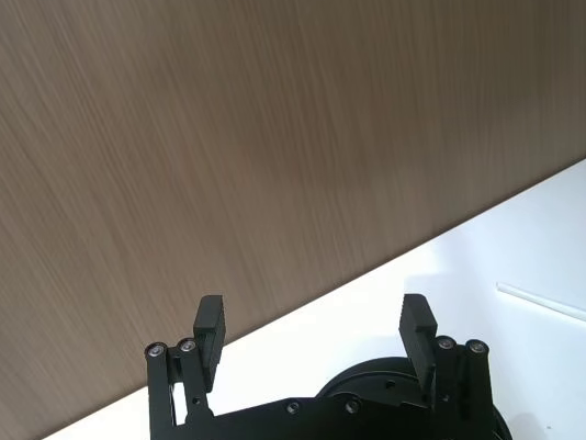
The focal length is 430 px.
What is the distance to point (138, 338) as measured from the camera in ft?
1.25

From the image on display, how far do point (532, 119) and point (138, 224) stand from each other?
45.2cm

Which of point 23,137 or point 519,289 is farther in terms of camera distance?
point 519,289

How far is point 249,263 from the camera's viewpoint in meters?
0.41

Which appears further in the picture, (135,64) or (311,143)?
(311,143)

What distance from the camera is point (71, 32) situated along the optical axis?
29.4cm

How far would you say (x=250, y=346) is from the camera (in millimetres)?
407

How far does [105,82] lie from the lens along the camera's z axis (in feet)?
1.02

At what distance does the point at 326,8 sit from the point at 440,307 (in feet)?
0.91

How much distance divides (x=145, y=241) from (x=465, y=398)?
0.29 meters

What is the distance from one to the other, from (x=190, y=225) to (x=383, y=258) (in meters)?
0.21

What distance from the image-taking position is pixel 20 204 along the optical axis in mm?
312

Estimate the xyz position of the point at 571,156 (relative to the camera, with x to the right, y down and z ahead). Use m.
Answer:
(0.361, -0.083, 0.551)

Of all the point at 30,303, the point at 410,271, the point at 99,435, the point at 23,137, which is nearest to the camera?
the point at 23,137

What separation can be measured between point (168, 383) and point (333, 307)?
29.0 centimetres

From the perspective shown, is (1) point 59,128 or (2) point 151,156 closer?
(1) point 59,128

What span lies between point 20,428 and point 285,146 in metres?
0.33

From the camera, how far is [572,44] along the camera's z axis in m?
0.49

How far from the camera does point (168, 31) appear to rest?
318mm

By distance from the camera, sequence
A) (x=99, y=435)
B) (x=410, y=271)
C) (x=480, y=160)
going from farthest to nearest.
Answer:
(x=480, y=160), (x=410, y=271), (x=99, y=435)

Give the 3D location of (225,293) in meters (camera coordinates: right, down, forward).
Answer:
(-0.063, 0.068, 0.403)

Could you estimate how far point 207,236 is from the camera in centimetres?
37.9

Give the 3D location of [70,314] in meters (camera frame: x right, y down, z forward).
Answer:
(-0.180, 0.077, 0.350)
